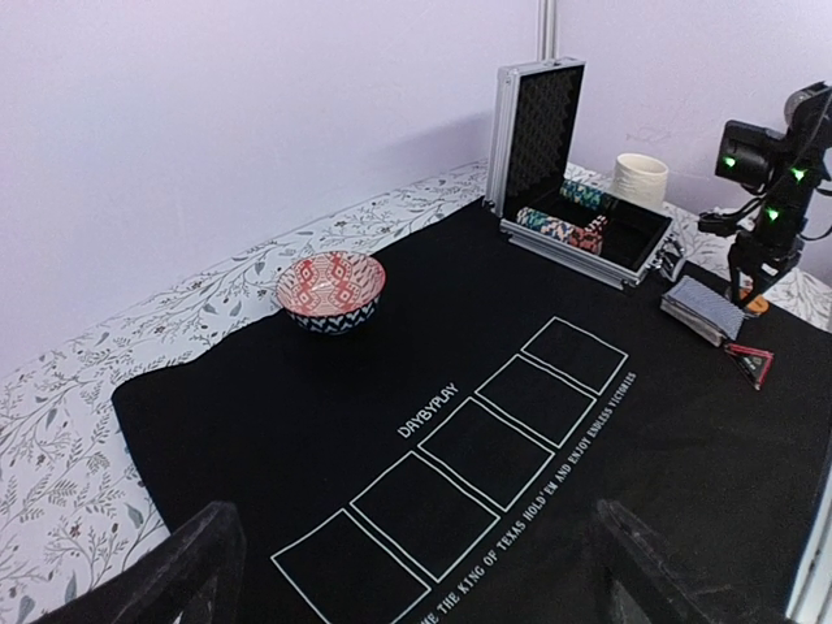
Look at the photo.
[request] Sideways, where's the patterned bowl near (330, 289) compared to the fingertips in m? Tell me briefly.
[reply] Maybe 0.097 m to the left.
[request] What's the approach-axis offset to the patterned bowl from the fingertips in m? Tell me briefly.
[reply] 0.408 m more.
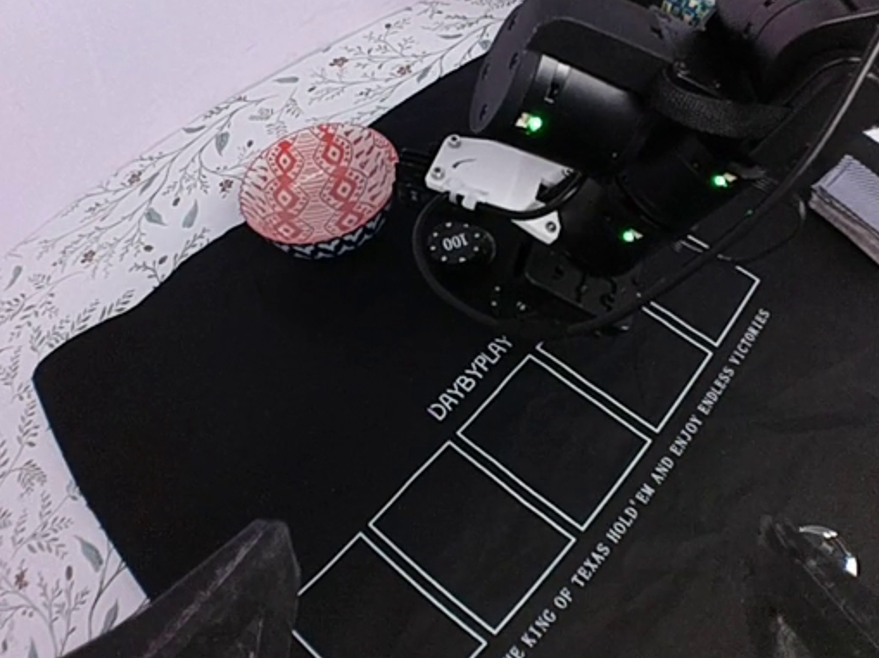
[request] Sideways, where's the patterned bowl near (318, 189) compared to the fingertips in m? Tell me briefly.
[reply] Maybe 0.157 m to the left.
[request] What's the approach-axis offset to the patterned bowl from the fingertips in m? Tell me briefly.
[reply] 0.358 m more.
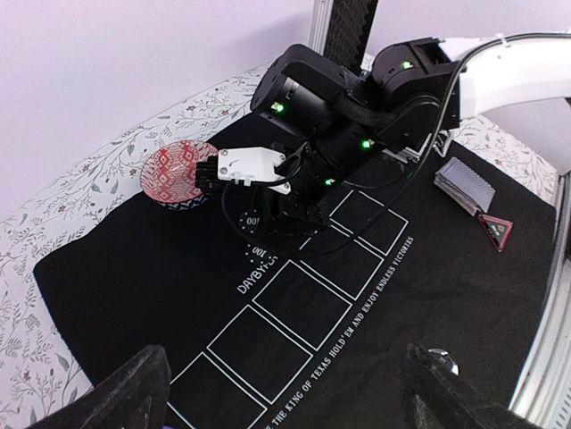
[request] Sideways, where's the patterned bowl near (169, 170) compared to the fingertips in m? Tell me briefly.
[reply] Maybe 0.172 m to the left.
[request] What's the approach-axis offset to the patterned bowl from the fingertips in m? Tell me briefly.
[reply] 0.355 m more.
